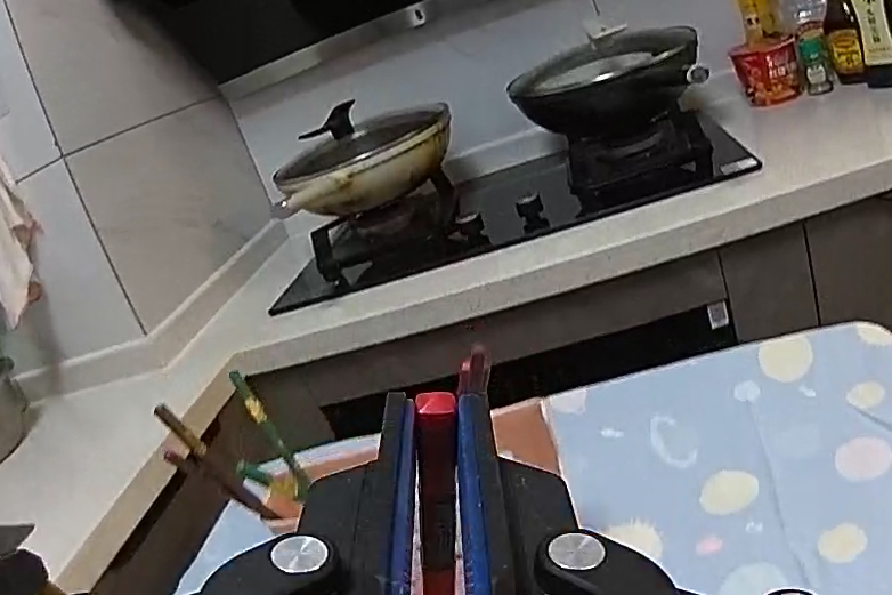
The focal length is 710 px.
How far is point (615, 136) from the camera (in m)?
1.089
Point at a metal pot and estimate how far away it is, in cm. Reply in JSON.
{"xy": [374, 161], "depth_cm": 107.1}
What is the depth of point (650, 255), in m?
0.837
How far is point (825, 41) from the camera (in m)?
1.086
